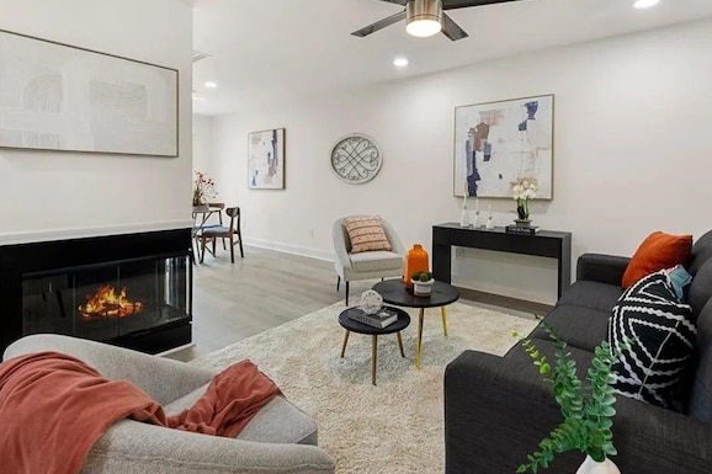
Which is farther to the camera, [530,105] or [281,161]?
[281,161]

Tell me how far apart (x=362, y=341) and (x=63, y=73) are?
8.52ft

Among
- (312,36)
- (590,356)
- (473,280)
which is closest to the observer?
(590,356)

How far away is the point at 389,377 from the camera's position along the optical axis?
8.67ft

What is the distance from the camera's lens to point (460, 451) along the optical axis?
1386 millimetres

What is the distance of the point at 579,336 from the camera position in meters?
2.10

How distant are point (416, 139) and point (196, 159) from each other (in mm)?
5082

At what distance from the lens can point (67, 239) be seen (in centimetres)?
260

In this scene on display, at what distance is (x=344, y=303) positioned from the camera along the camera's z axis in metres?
4.28

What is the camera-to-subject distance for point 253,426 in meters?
1.35

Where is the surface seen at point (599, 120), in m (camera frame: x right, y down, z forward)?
(2.27, -1.09, 3.88)

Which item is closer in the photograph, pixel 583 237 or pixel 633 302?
pixel 633 302

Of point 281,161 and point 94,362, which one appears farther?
point 281,161

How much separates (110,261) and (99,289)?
0.68 ft

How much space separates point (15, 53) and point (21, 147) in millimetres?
505

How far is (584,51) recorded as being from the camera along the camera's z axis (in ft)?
12.9

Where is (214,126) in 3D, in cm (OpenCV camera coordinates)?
(-279, -220, 851)

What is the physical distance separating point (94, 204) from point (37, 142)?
46cm

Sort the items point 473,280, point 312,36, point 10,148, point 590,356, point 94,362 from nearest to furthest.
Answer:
1. point 94,362
2. point 590,356
3. point 10,148
4. point 312,36
5. point 473,280

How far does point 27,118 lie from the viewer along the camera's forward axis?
2433 mm

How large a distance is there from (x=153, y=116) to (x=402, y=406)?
8.20ft

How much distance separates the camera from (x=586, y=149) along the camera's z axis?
397cm

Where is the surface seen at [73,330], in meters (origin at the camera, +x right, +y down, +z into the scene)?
(-1.79, 0.60, 2.73)
